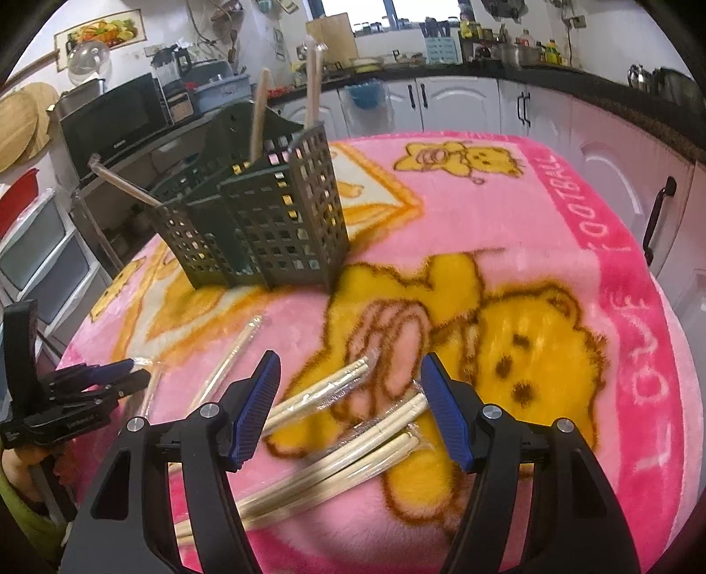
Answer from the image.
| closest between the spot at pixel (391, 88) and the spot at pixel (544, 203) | The spot at pixel (544, 203) |
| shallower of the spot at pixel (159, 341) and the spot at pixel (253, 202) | The spot at pixel (253, 202) |
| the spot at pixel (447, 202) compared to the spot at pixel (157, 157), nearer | The spot at pixel (447, 202) |
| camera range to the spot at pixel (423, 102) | 41.9 in |
